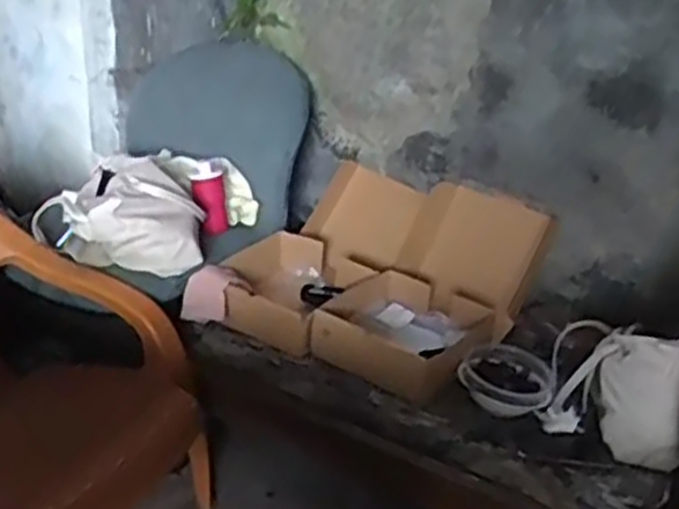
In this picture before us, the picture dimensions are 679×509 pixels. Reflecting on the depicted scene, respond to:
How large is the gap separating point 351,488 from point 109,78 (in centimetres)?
135.5

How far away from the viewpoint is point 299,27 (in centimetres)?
197.4

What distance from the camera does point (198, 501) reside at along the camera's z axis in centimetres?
171.5

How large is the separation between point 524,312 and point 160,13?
3.883 feet

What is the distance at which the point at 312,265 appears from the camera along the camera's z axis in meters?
1.847

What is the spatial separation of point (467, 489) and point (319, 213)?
0.822m

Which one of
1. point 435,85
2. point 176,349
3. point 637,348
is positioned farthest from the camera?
point 435,85

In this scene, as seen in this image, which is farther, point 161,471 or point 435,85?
point 435,85

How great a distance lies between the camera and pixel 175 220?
162.0 centimetres

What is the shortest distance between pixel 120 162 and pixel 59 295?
29.1 centimetres

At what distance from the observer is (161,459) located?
1.648 meters

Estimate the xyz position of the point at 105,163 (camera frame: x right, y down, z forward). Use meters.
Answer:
(-0.482, -0.187, 1.753)

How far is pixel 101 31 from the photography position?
2267 mm

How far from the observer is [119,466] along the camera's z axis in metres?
1.634

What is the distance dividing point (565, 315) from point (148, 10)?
1.290 meters

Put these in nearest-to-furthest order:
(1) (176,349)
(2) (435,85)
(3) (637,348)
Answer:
1. (3) (637,348)
2. (1) (176,349)
3. (2) (435,85)

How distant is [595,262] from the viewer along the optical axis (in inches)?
74.91

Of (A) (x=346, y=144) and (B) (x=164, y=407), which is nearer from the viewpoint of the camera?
(B) (x=164, y=407)

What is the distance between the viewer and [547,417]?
1.491 m

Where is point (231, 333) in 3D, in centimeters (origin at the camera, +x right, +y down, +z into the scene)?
(-21.0, 15.4, 165.2)

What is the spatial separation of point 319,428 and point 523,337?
1.716 ft

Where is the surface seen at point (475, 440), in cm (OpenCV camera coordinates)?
(23.0, 31.3, 142.2)

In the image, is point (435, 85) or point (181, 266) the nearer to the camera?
point (181, 266)
